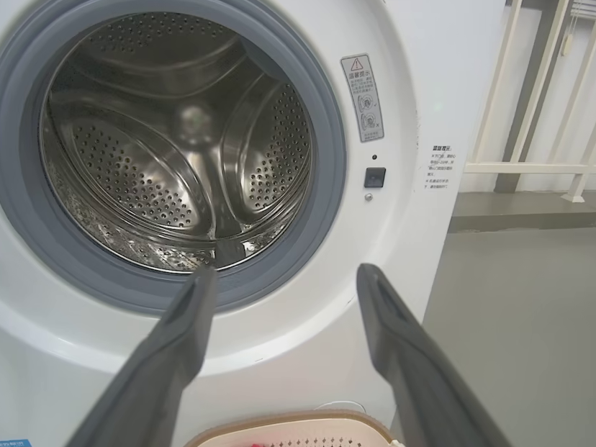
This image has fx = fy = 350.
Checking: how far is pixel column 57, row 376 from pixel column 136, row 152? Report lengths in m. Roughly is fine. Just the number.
0.44
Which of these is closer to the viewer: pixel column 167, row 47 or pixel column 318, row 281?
pixel column 318, row 281
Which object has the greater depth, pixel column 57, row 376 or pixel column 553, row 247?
pixel column 553, row 247
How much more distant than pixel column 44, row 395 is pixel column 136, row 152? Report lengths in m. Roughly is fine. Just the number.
0.29
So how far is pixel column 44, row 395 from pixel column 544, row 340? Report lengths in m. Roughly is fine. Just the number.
1.06
